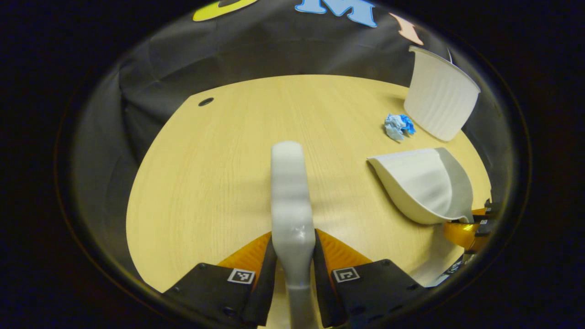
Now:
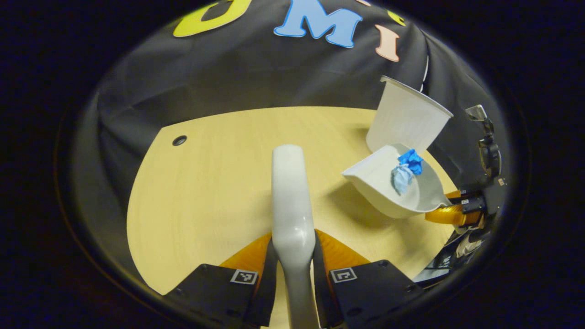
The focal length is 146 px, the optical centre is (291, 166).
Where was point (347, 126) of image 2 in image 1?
[383, 95]
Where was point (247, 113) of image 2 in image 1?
[276, 79]
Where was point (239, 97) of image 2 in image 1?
[268, 65]
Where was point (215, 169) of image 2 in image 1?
[236, 122]
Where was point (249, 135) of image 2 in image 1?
[276, 94]
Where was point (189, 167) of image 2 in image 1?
[210, 123]
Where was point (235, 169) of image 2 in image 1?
[256, 121]
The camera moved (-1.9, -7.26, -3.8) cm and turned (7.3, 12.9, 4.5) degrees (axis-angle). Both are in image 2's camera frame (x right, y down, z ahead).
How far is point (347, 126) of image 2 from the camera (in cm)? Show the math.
Same point in image 1: (383, 95)
Lens distortion: too large to triangulate
Depth: about 50.1 cm
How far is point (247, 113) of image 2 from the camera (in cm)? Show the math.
Same point in image 1: (276, 79)
Lens distortion: too large to triangulate
Depth: about 52.5 cm
